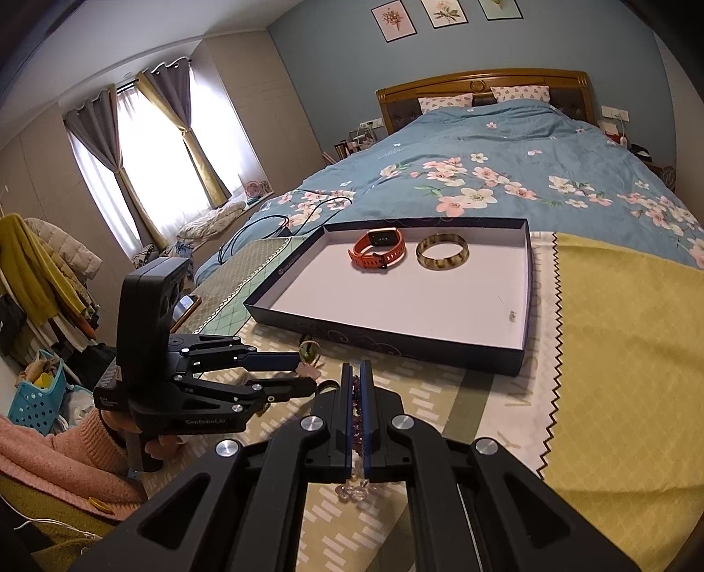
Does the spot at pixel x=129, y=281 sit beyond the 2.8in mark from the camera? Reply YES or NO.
YES.
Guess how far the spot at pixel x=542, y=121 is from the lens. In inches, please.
Depth: 40.0in.
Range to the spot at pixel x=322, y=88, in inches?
Roughly 83.9in.
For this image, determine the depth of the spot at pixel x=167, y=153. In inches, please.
Approximately 70.5in.
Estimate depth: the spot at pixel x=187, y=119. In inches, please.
Somewhere near 69.3in.
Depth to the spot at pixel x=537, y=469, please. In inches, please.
Around 4.4in.
